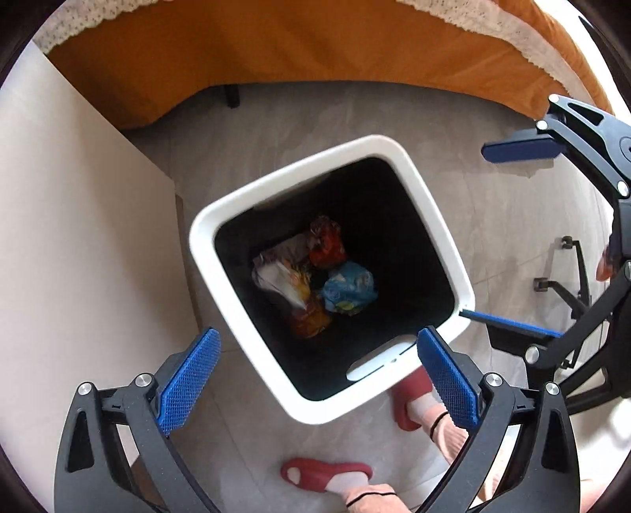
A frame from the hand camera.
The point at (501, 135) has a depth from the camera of 0.577 m.
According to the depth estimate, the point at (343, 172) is 0.224 m from the camera.
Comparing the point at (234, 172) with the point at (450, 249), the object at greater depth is the point at (234, 172).
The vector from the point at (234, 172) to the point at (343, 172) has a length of 0.331 m.
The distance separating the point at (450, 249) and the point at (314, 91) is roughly 0.521 m.
